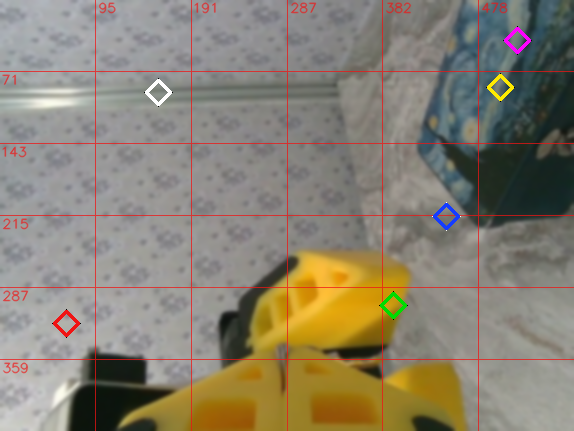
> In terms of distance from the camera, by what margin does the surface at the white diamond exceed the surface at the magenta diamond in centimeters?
around 53.7 centimetres
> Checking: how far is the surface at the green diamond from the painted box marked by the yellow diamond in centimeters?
around 23.9 centimetres
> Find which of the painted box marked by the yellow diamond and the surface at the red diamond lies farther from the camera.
the surface at the red diamond
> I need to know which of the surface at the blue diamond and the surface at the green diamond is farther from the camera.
the surface at the blue diamond
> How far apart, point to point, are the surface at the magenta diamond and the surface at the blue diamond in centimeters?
around 26.3 centimetres
